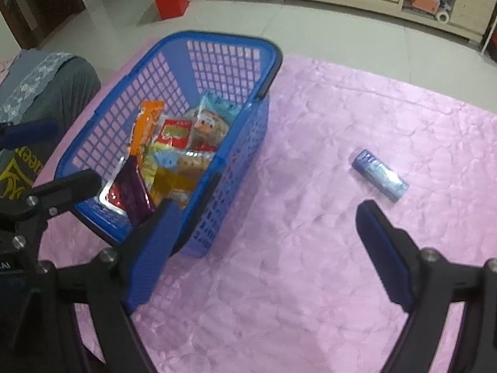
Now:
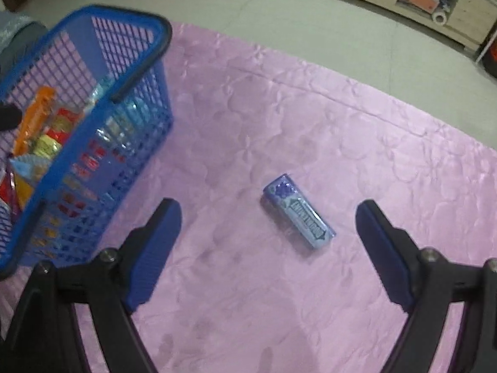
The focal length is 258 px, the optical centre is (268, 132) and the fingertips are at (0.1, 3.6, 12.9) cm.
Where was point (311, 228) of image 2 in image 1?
[392, 183]
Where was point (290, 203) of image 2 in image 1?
[374, 168]
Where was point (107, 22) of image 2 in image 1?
[203, 44]
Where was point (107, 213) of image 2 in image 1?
[228, 201]
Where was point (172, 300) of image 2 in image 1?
[296, 261]
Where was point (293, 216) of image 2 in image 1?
[378, 176]
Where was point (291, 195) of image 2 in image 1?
[373, 162]
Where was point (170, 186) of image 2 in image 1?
[277, 172]
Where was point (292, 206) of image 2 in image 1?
[376, 170]
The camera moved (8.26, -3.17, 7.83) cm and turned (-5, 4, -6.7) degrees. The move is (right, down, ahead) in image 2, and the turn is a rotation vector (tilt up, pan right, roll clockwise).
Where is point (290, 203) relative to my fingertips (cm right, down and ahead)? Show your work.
Match in image 1: (374, 168)
Lens distortion: too large to triangulate
Depth by eye ≈ 21.9 cm
Right of the camera ≈ 1.9 cm
Down from the camera ≈ 6.2 cm
From the fingertips = (right, down, depth) − fingertips = (1.9, 6.2, 21.9) − (0.1, 3.6, 12.9) = (1.8, 2.6, 9.0) cm
Between the fingers? no
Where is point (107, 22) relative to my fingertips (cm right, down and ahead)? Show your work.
Match in image 1: (203, 44)
Lens distortion: too large to triangulate
Depth by eye ≈ 21.2 cm
Right of the camera ≈ -16.8 cm
Down from the camera ≈ -11.5 cm
From the fingertips = (right, down, depth) − fingertips = (-16.8, -11.5, 21.2) − (0.1, 3.6, 12.9) = (-16.9, -15.1, 8.3) cm
Between the fingers? no
